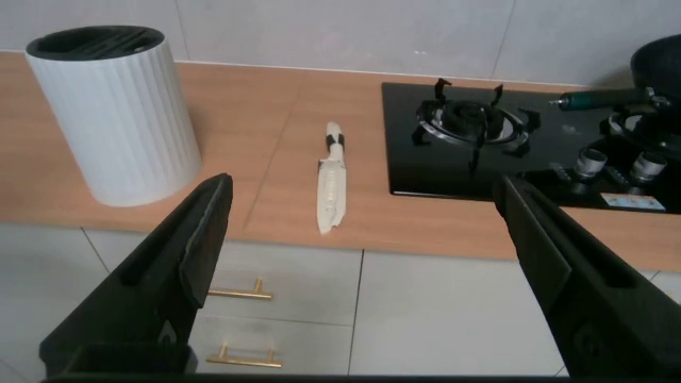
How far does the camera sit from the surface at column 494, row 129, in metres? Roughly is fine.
Approx. 0.64 m.
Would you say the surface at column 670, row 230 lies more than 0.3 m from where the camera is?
Yes.
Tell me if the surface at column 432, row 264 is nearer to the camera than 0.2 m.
No.
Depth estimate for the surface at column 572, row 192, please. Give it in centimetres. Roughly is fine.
Approx. 54 cm.
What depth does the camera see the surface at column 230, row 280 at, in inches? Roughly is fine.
Approx. 21 in.
